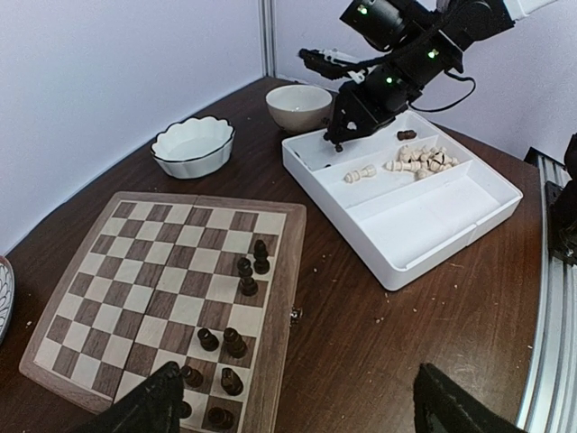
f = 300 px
What advance is still needed to bring the fingertips level with the board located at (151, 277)?
a. 108 mm
b. 63 mm
c. 186 mm
d. 320 mm
c
Align with the dark pawn located at (209, 342): left or right?
a. left
b. right
a
how far is the board off the gripper centerline, left or right?
a. left by 161 mm
b. right by 161 mm
a
How deep is the dark pawn located at (209, 342) relative to the fingertips, in the gripper's pointing direction?
a. 61 mm
b. 117 mm
c. 222 mm
d. 422 mm
b
